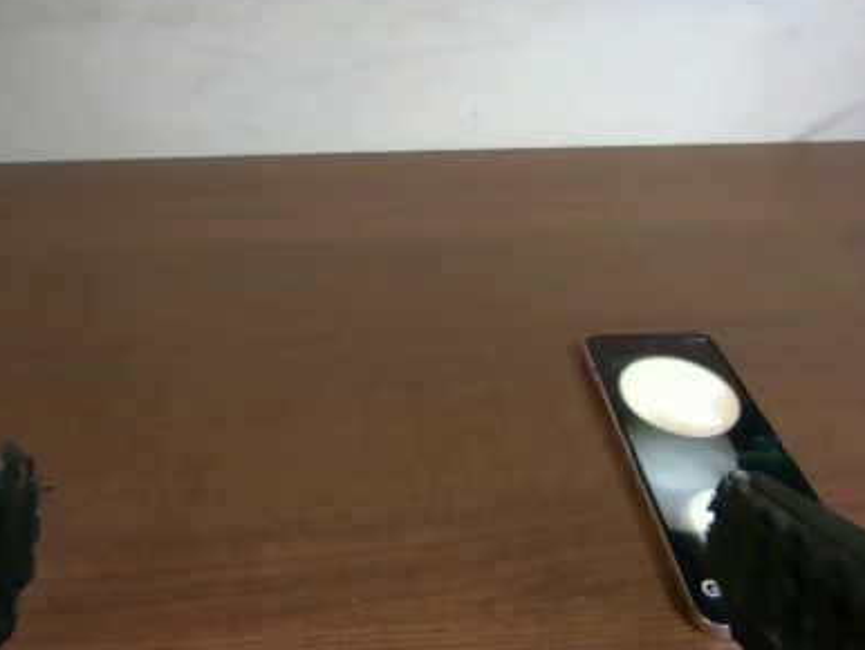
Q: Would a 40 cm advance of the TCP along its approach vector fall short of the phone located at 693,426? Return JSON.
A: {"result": false}
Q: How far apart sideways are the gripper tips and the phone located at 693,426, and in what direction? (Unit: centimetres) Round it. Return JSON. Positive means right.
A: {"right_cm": 14}
